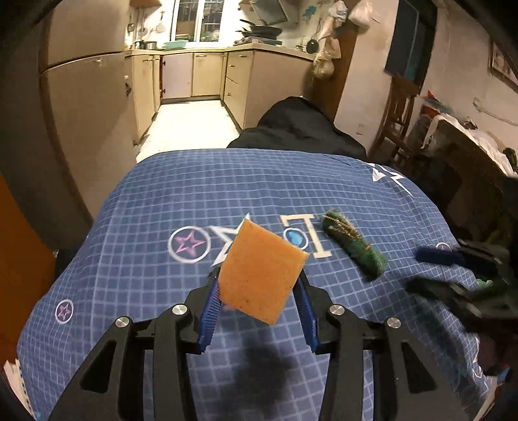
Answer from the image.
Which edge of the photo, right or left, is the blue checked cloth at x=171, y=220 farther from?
right
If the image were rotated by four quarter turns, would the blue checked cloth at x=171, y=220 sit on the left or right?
left
